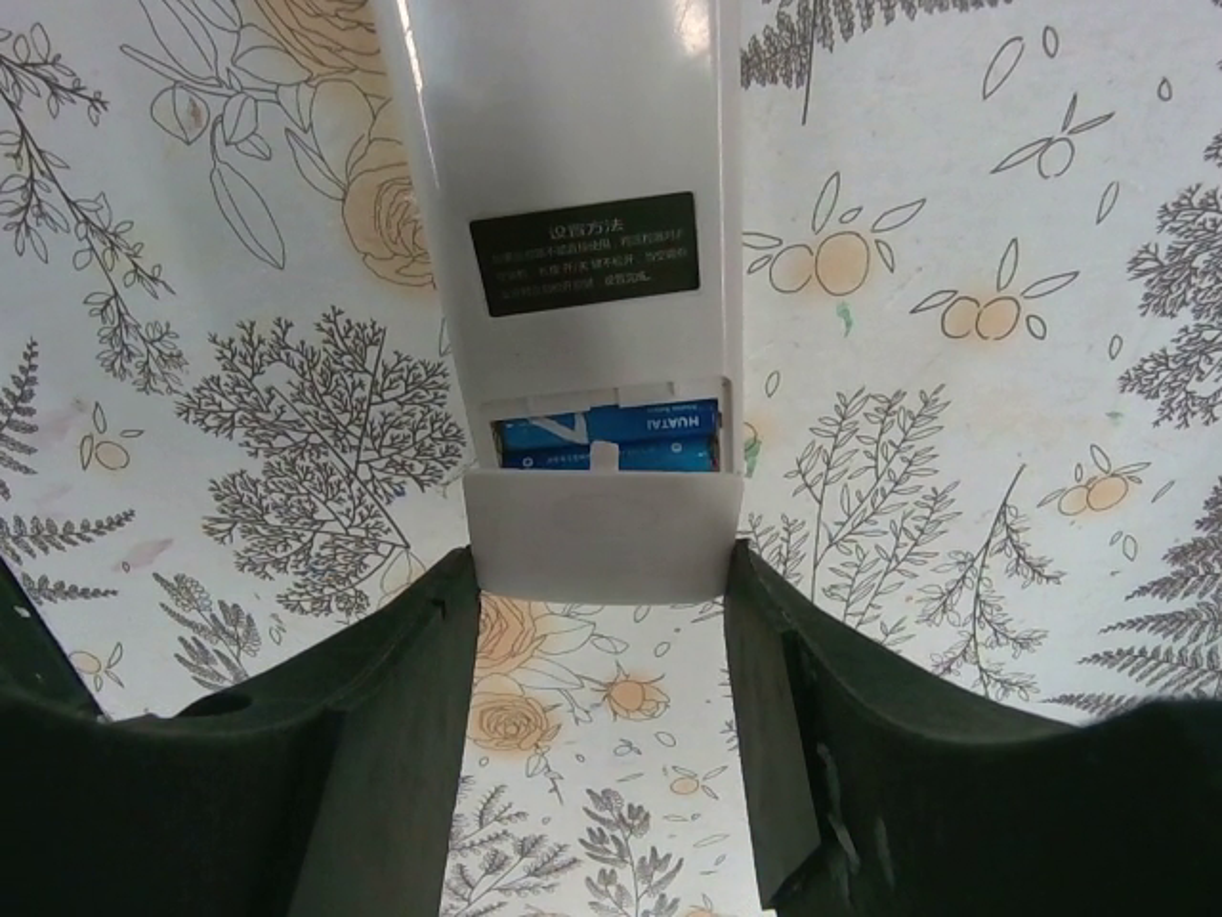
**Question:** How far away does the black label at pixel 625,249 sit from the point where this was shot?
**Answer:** 13 cm

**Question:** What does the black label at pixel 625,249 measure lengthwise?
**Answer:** 4 cm

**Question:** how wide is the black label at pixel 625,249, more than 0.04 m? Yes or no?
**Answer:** no

